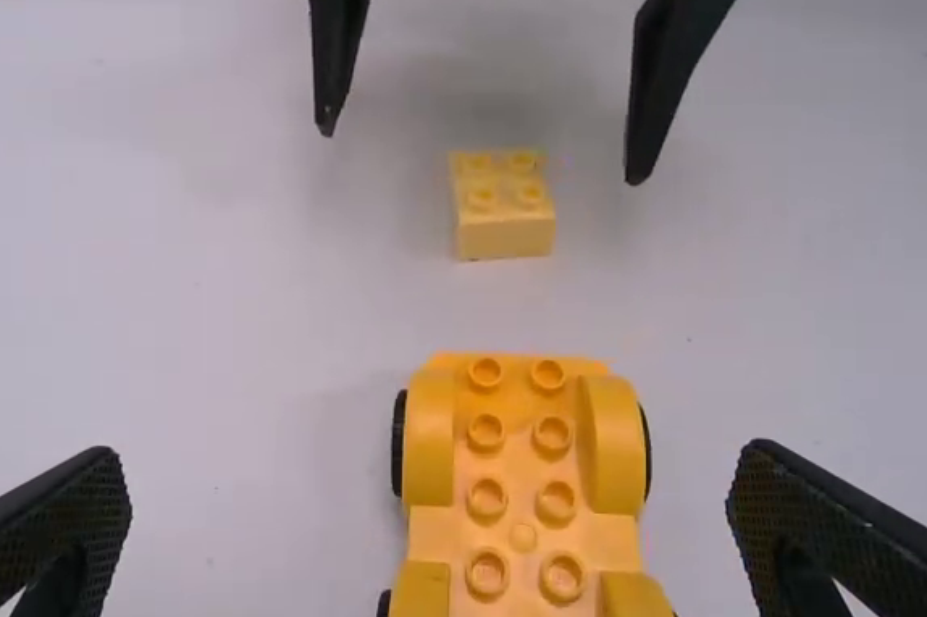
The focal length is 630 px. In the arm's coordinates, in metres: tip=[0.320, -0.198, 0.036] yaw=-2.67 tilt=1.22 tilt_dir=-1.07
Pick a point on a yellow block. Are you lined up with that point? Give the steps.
Yellow block: at (504, 207)
Spot straight below the gripper: (448, 575)
Gap right in the picture ≈ 0.021 m
Gap up in the picture ≈ 0.113 m
Picture right, in the arm's axes = (cos(yaw), sin(yaw)) = (cos(-2.67), sin(-2.67)) = (-0.891, -0.454)
Picture up, in the arm's axes = (-sin(yaw), cos(yaw)) = (0.454, -0.891)
Move = gap right × picture right + gap up × picture up = 0.021 × (-0.891, -0.454) + 0.113 × (0.454, -0.891) = (0.033, -0.110) m
Target = tip + move = (0.320, -0.198) + (0.033, -0.110) = (0.353, -0.308) m
Length of the move = √(0.033² + (-0.110)²) = 0.115 m
Lined up (within 0.02 m)? 0.115 ≥ 0.02, so no
